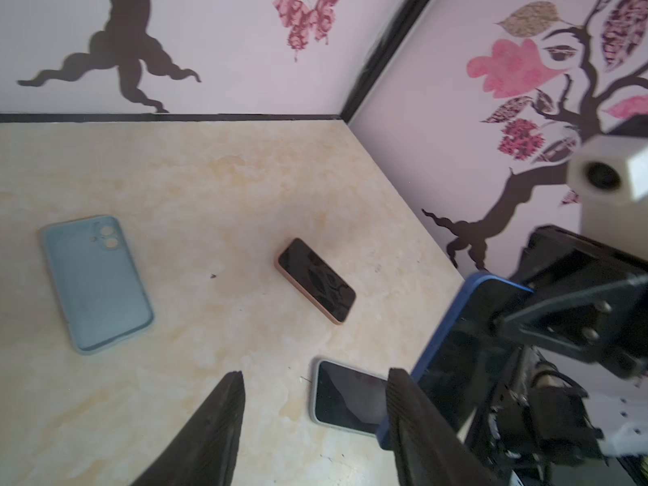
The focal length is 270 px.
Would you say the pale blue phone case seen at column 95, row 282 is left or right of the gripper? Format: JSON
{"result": "left"}
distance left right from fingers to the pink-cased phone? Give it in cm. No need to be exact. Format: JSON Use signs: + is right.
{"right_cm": 1}
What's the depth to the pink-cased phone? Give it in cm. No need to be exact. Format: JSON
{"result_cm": 46}
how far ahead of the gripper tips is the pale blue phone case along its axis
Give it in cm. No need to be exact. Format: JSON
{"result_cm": 20}
